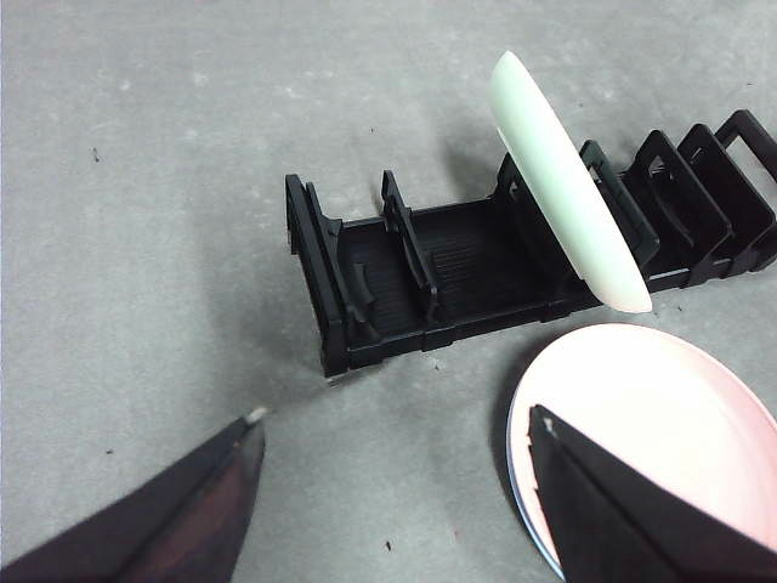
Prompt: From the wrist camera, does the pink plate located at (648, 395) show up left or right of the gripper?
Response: Right.

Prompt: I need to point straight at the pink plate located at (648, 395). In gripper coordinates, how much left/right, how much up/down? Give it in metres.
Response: Right 0.185 meters, down 0.145 meters.

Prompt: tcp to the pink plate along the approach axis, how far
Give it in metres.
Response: ~0.254 meters.

